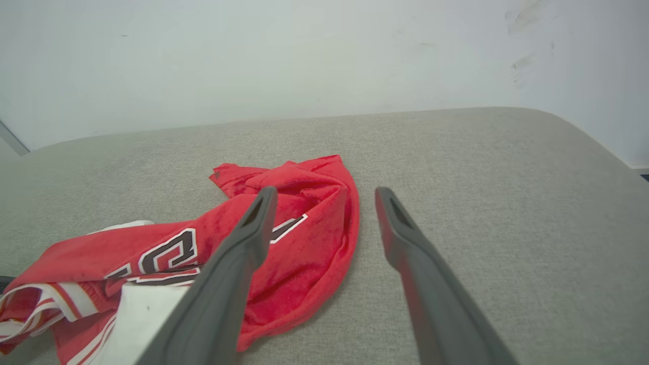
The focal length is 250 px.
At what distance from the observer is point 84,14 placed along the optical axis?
20.35 inches

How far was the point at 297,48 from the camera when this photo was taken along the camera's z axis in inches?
20.88

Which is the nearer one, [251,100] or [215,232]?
[215,232]

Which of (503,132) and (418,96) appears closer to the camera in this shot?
(503,132)

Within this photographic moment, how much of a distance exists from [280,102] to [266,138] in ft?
0.804

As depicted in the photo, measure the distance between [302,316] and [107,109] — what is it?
0.801 meters

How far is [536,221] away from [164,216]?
0.385m

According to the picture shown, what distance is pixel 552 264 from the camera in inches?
7.68

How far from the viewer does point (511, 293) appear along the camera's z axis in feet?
0.599

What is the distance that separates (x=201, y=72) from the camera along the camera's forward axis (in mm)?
579

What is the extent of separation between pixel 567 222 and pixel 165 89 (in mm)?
778

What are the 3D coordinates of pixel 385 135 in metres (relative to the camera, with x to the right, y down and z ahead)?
(0.092, -0.064, 0.367)

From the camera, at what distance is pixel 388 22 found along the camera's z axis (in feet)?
1.602

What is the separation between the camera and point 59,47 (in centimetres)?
56.4

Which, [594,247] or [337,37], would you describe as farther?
[337,37]

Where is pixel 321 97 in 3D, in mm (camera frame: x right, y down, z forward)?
(-3, -195, 593)

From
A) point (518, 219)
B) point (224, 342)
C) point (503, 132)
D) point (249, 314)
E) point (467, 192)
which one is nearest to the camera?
point (224, 342)

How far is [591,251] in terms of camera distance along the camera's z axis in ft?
0.655

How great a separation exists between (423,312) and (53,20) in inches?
34.88

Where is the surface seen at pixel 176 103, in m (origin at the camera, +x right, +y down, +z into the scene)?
(-0.376, -0.194, 0.634)

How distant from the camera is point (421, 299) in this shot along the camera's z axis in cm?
6.6

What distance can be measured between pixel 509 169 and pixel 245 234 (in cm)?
31.9

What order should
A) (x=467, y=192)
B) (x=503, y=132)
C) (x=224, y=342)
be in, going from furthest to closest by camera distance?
(x=503, y=132)
(x=467, y=192)
(x=224, y=342)
